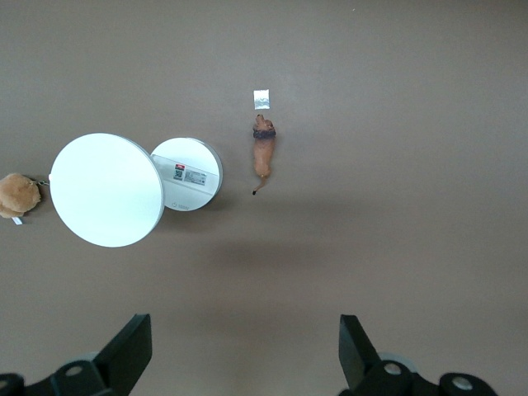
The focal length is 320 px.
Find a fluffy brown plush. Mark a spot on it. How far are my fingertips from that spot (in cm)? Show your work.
Where the fingertips would meet: at (246, 322), depth ~ 16.4 cm
Fluffy brown plush: at (19, 190), depth ~ 50.9 cm
Ahead = object depth - fingertip depth = 50.9 - 16.4 = 34.5 cm
Right of the fingertips ~ -38.7 cm
Down from the fingertips ~ -8.1 cm
Straight-line distance = sqrt(ahead**2 + right**2 + down**2) = sqrt(34.5**2 + (-38.7)**2 + (-8.1)**2) = 52.5 cm
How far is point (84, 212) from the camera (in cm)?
32.4
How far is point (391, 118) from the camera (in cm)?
51.4
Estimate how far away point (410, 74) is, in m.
0.500
